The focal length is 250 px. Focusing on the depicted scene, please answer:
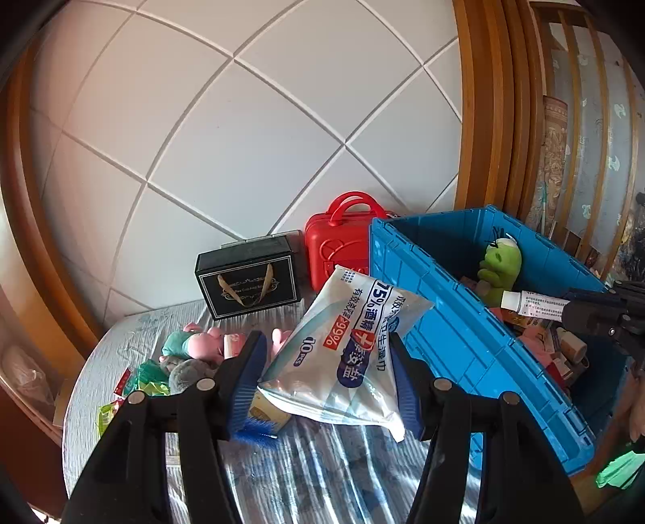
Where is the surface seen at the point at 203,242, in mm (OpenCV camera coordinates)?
(-365, -96, 702)

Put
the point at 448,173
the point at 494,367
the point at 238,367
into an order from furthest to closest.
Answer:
the point at 448,173
the point at 494,367
the point at 238,367

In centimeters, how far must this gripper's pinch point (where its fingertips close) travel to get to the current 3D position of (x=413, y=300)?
5.5

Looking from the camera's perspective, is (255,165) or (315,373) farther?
(255,165)

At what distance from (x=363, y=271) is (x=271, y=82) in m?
0.60

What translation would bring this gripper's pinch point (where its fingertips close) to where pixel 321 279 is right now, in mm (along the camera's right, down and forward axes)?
(-3, -18, 591)

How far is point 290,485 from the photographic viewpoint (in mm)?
330

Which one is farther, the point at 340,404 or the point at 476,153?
the point at 476,153

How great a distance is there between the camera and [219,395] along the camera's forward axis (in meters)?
0.07

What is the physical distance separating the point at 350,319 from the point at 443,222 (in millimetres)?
553

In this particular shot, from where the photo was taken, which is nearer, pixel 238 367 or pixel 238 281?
pixel 238 367

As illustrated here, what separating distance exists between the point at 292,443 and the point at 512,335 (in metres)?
0.43

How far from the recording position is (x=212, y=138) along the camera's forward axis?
0.55 meters

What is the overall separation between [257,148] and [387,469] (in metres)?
0.81

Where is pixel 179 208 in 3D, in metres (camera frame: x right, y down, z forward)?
(-0.415, -0.189, 0.622)

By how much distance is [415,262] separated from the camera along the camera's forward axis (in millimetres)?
391

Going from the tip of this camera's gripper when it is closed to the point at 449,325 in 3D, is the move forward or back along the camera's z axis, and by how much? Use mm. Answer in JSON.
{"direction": "forward", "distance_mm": 181}

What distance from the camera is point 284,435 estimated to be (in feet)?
1.38

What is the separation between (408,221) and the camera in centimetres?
53.2

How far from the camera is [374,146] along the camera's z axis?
27.13 inches

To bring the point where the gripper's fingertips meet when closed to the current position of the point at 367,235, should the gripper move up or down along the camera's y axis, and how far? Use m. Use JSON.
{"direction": "up", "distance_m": 0.136}

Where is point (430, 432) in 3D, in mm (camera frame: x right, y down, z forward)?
(34, 50, 62)

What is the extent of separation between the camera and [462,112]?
619 mm

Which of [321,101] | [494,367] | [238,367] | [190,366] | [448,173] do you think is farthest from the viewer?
[448,173]

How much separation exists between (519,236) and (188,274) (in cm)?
99.5

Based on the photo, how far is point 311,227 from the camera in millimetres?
673

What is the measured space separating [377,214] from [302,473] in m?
0.65
